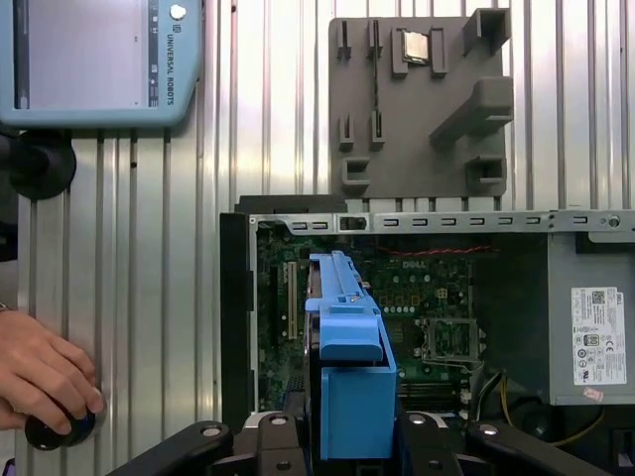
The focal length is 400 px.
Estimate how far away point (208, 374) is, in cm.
46.4
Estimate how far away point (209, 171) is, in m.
0.47
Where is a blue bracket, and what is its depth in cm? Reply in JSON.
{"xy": [355, 352], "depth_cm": 10.9}
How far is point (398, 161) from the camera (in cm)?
46.5
